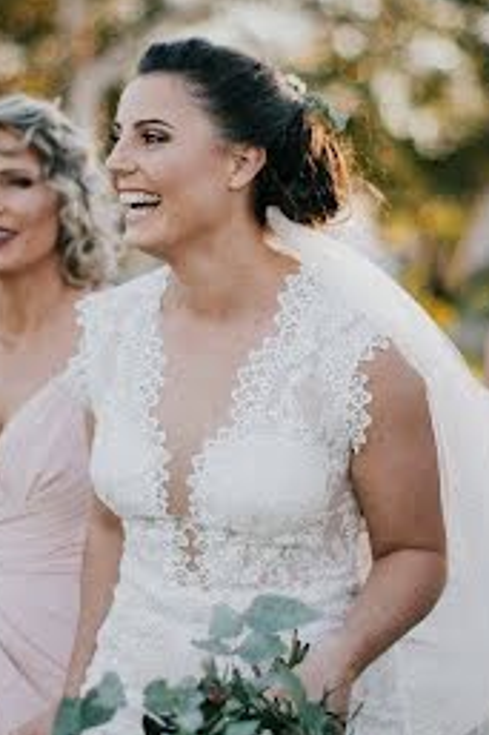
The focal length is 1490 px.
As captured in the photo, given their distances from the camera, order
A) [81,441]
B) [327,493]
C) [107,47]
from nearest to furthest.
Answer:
[327,493] < [81,441] < [107,47]

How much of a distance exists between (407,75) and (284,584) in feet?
55.3

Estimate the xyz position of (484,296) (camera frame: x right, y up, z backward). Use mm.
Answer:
(4473, 1344, -27965)

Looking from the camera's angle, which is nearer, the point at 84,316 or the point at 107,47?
the point at 84,316

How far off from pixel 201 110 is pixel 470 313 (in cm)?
2464

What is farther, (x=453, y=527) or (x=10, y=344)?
(x=10, y=344)

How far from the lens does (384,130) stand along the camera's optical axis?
18.9 m

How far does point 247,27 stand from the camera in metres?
18.5

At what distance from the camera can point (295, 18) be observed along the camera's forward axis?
1880 cm

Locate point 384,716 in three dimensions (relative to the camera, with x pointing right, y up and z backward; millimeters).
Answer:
(289, -721, -3157)

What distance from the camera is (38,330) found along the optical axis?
13.0 feet

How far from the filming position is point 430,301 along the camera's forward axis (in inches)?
1013

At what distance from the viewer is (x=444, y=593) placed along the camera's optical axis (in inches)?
128

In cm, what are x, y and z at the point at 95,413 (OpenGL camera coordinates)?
(-33, -10, -326)

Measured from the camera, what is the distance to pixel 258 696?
94.0 inches

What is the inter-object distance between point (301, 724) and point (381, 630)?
21.8 inches

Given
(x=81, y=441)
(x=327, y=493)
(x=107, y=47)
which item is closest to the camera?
(x=327, y=493)

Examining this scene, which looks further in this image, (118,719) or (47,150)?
(47,150)

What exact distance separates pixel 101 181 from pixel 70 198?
13 centimetres

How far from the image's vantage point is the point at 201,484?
298 cm

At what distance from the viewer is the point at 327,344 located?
301 cm

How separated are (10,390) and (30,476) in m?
0.25

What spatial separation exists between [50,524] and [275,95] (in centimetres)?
131
